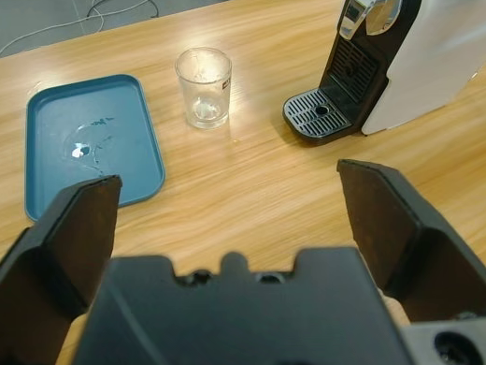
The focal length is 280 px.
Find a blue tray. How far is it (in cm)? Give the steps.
Location: (89, 146)
Edges: (25, 156), (154, 135)
Size in pixels = √((154 - 25)² + (156 - 135)²) = 131 px
Real size ≈ 17.4 cm
Depth = focal length · real size / size in pixels = 280 · 17.4 / 131 = 37.2 cm
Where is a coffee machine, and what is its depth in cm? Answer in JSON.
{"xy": [426, 39], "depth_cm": 27.8}
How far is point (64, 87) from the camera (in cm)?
43.3
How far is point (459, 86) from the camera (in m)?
0.396
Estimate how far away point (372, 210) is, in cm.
9.3
